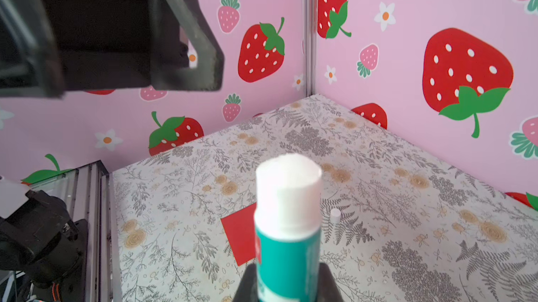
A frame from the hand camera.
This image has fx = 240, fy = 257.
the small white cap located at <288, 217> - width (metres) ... 0.017
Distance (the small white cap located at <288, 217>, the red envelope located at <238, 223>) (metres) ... 0.457
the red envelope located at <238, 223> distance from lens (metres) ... 0.487
